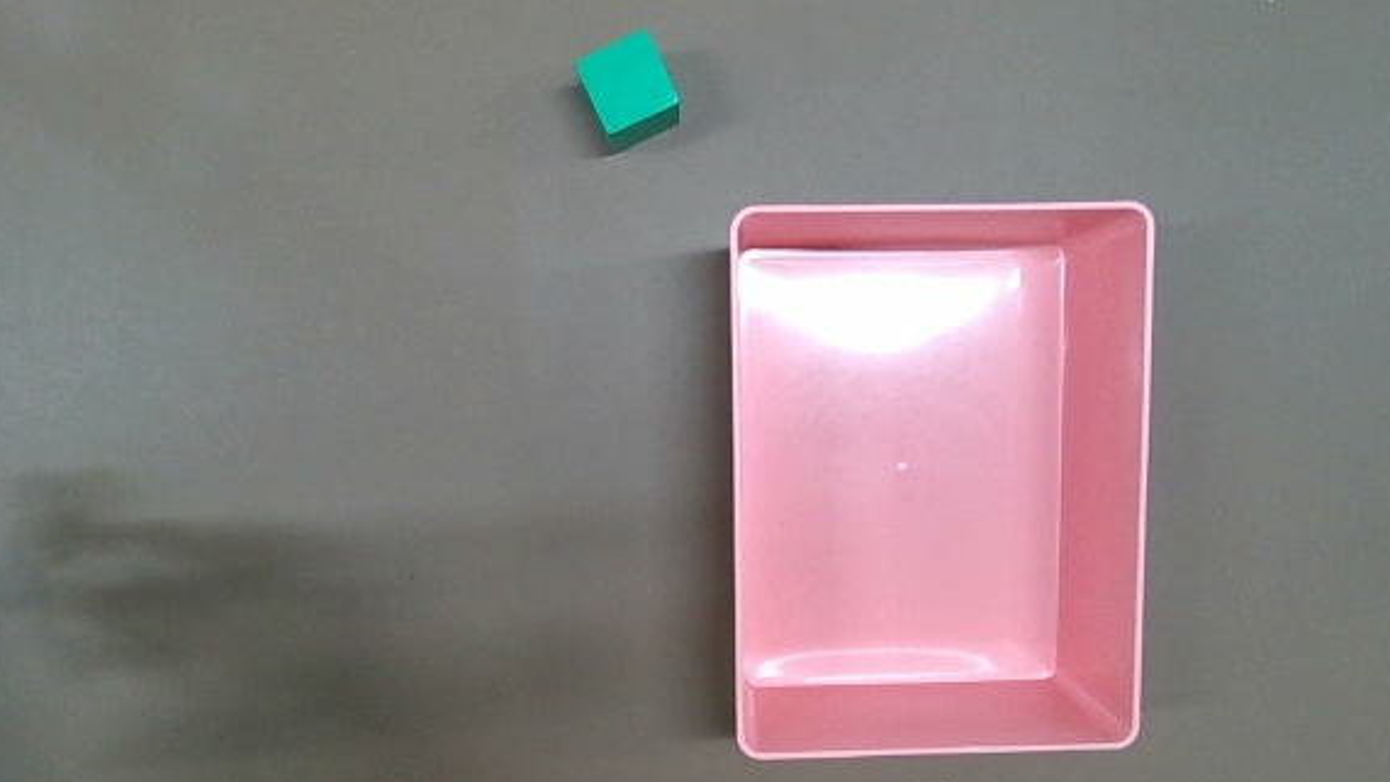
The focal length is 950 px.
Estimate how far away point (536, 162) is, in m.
0.622
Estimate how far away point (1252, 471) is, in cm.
64.8
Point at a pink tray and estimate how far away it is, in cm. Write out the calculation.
Position in the image: (1103, 464)
Endpoints: (734, 483), (1146, 477)
Apparent size = √((1146 − 734)² + (483 − 477)²) = 412 px
Physical size ≈ 25.7 cm
Distance = focal length × physical size ÷ apparent size = 950 × 25.7 ÷ 412 = 59.3 cm
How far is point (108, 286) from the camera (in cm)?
62.7
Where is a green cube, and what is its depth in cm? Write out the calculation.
Position in the image: (629, 88)
Endpoints: (609, 45), (650, 136)
Apparent size = √((650 − 609)² + (136 − 45)²) = 100 px
Physical size ≈ 5.8 cm
Distance = focal length × physical size ÷ apparent size = 950 × 5.8 ÷ 100 = 55.1 cm
